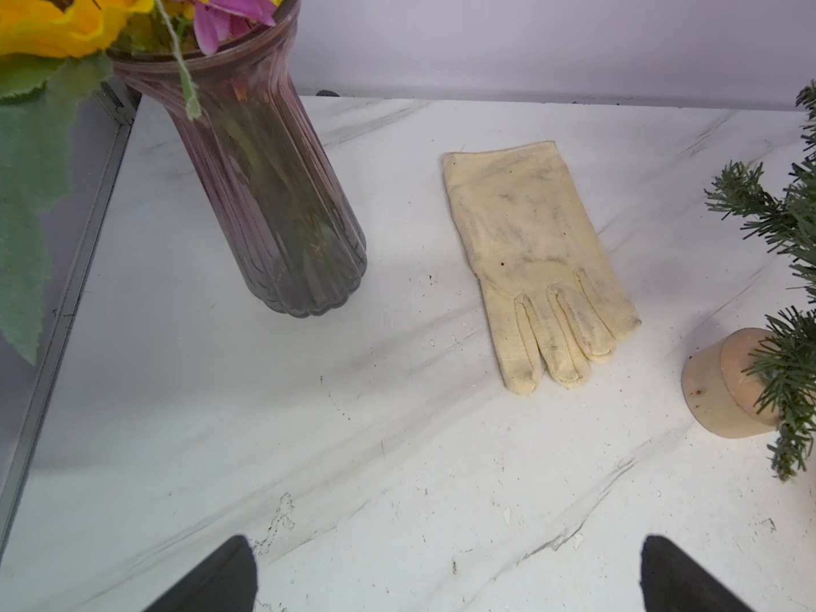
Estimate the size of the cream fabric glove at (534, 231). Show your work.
Real span ≈ 24.7 cm
Endpoints: (509, 149), (582, 383)
Apparent span = √((582 − 509)² + (383 − 149)²) = 245 px
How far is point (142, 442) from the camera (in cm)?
29.2
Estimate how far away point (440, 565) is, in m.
0.279
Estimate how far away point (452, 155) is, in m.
0.405
